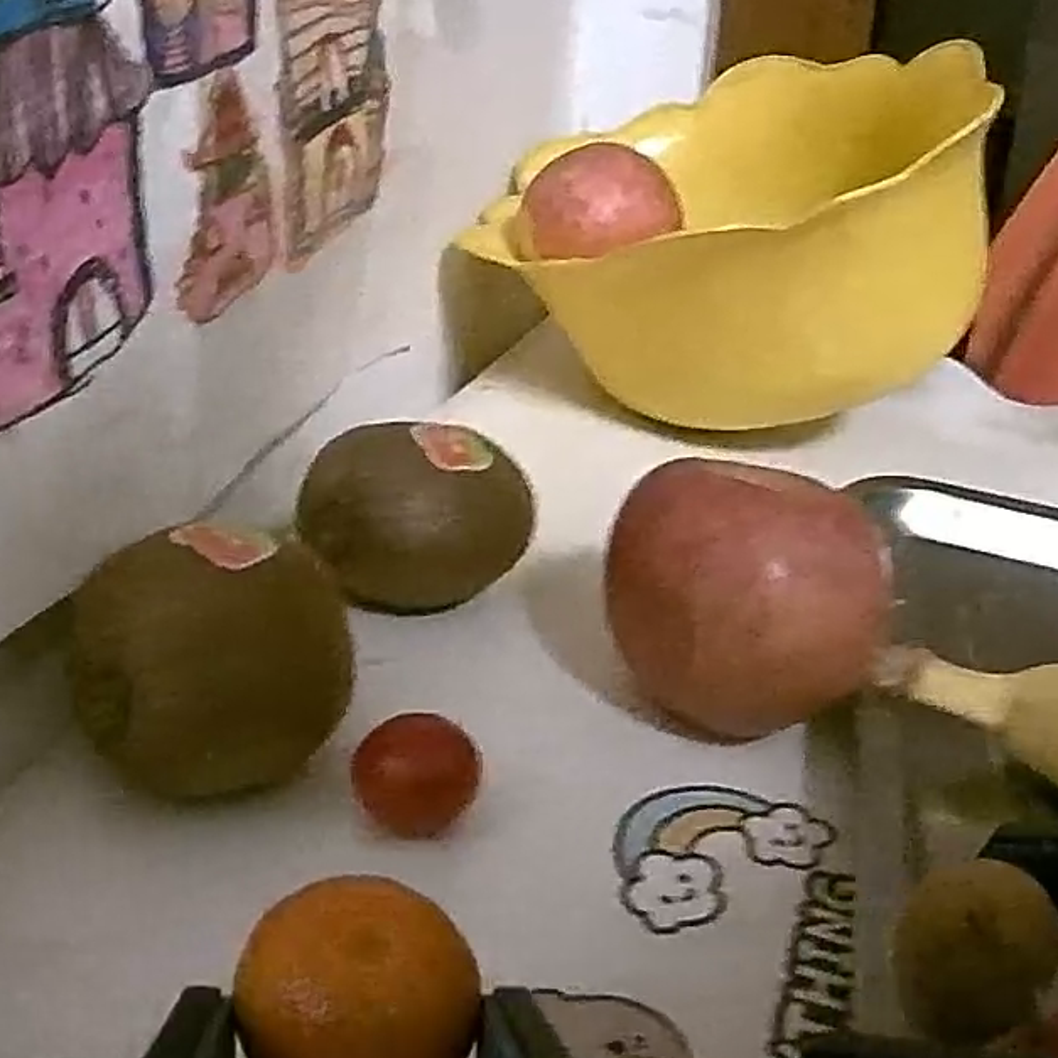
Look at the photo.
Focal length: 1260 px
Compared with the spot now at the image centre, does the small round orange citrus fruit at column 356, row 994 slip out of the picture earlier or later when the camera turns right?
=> earlier
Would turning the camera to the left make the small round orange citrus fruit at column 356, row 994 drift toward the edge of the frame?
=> no
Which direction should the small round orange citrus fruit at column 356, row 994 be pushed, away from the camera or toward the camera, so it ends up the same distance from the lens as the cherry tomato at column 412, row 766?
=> away from the camera
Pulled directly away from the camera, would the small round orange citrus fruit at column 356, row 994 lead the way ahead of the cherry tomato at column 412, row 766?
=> no
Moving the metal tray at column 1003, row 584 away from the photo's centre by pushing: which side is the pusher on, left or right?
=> left
